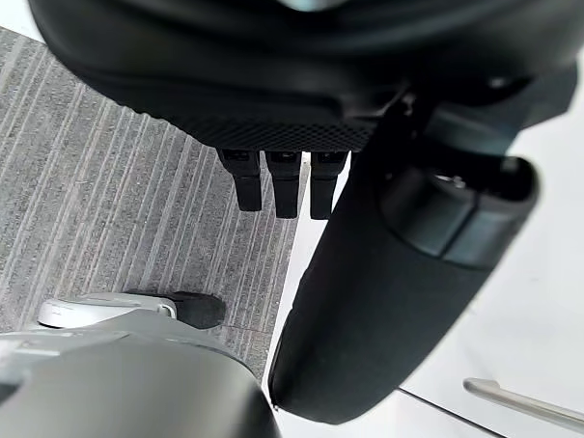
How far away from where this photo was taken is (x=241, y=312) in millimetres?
618

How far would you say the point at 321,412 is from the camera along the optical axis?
73 millimetres

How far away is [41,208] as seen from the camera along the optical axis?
20.96 inches

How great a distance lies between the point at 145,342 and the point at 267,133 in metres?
0.10

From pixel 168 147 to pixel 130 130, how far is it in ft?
0.24

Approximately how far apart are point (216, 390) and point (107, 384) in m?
0.03

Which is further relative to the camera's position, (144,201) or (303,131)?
(144,201)

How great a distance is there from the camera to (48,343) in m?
0.11

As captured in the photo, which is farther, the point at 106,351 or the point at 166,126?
the point at 166,126

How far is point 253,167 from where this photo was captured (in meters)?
0.14

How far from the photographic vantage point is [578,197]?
0.19 metres

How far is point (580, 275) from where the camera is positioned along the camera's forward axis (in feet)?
0.56

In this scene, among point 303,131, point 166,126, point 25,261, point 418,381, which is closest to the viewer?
point 303,131

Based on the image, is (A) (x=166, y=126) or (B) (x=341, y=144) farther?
(A) (x=166, y=126)

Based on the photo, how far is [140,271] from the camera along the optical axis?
0.57 m

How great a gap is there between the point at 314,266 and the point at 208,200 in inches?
24.08

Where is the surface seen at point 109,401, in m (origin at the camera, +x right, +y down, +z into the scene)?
(-0.053, 0.053, 0.083)

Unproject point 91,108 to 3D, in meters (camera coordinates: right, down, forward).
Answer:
(-0.390, -0.214, 0.593)

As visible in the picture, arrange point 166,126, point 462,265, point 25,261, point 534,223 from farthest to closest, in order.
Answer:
point 166,126 → point 25,261 → point 534,223 → point 462,265

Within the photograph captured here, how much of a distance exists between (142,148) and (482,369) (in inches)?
26.00

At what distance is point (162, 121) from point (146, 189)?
154 mm

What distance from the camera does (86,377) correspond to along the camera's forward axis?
0.09m

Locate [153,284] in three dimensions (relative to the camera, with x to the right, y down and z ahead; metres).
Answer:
(-0.270, 0.128, 0.571)
